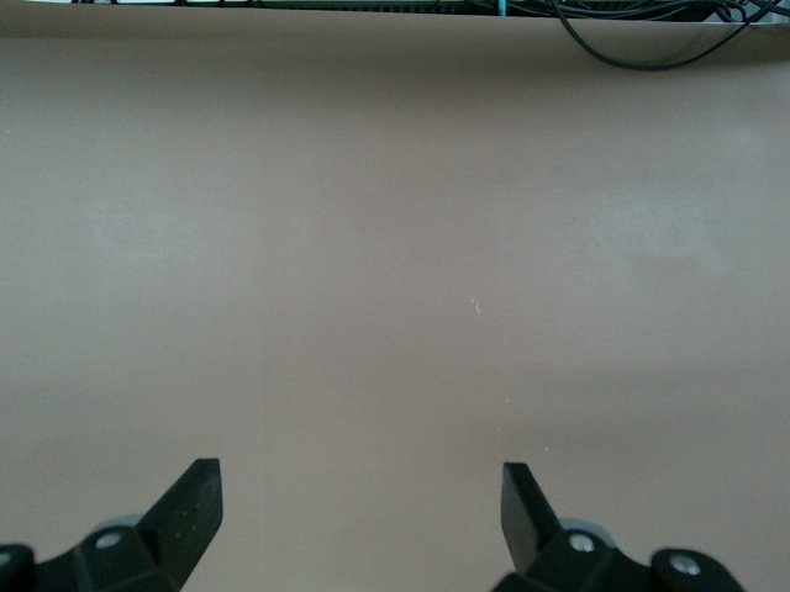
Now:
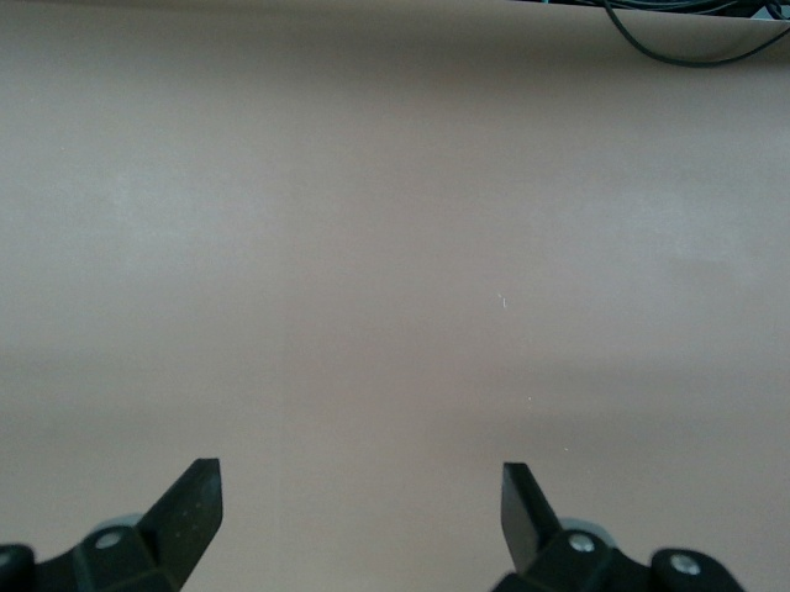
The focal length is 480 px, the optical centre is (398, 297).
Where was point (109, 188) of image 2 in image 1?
[86, 212]
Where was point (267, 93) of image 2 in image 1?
[236, 114]
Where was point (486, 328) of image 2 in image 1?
[462, 333]
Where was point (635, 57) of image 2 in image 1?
[592, 63]
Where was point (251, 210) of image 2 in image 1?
[225, 228]
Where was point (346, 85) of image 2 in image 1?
[313, 103]
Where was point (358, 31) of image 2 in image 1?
[322, 50]
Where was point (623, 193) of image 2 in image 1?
[589, 194]
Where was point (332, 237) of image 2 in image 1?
[306, 250]
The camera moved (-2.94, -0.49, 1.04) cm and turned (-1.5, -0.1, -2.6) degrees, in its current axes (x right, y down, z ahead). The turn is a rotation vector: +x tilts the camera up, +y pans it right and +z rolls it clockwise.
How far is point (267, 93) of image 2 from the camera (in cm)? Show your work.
In image 1: (236, 114)
Lens distortion: small
With the camera's turn undone = (236, 114) rotated by (1.5, 0.1, 2.6) degrees = (244, 92)
Disparity in x = 244 − 267 = -23 px
Pixels from centre = 244 − 398 = -154 px
Depth = (focal length × move right − pixels from centre × move ahead) / disparity = (480 × (-2.94) − (-154) × 1.04) / (-23) = (-1411.2 − (-160.16)) / (-23) = -1251.04 / (-23) = 54.4 cm
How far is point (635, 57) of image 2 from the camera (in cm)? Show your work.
In image 1: (592, 63)
Lens distortion: small
With the camera's turn undone = (592, 63) rotated by (1.5, 0.1, 2.6) degrees = (606, 56)
Disparity in x = 606 − 635 = -29 px
Pixels from centre = 606 − 398 = 208 px
Depth = (focal length × move right − pixels from centre × move ahead) / disparity = (480 × (-2.94) − 208 × 1.04) / (-29) = (-1411.2 − 216.32) / (-29) = -1627.52 / (-29) = 56.1 cm
